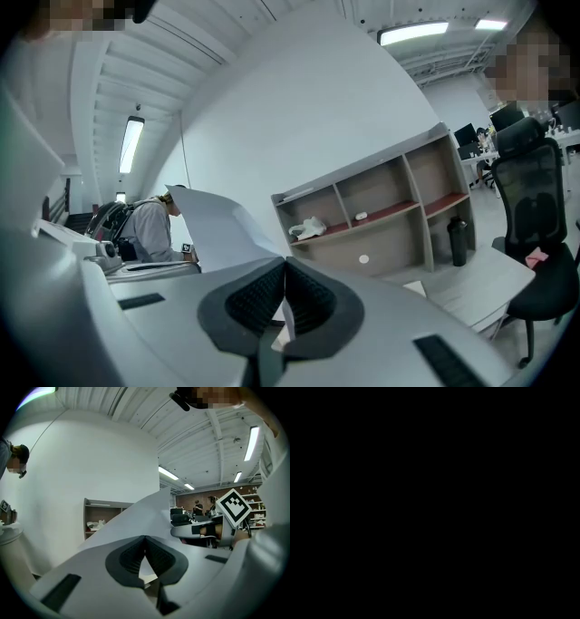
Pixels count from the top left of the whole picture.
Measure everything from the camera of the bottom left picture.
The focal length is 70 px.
Distance, the surface at (123, 494) to the surface at (121, 485) in inches? Leave out the unit.

4.5

Judging from the image, how far is the surface at (187, 505) from the surface at (84, 489) in inches? Leave out the unit.

217.1

What's the camera depth reading for the surface at (187, 505) in inches? Leave out the unit.

180.3

Please give distance of the surface at (155, 548) from the surface at (193, 463). Use inches. Leave out the unit.

117.4

Guess how far the surface at (155, 548) is from the lens. Use inches. Leave out the unit.

3.0

